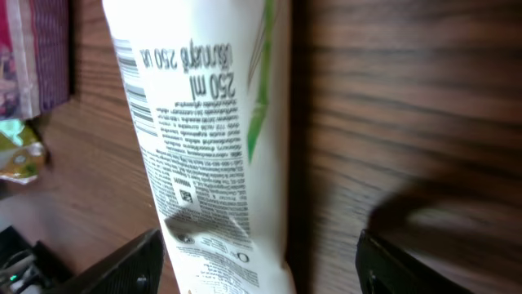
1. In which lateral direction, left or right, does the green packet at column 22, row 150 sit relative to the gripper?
left
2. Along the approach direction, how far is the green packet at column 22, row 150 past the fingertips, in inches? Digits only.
6.5
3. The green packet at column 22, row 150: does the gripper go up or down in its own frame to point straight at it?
down
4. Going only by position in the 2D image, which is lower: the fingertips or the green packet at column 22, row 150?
the fingertips
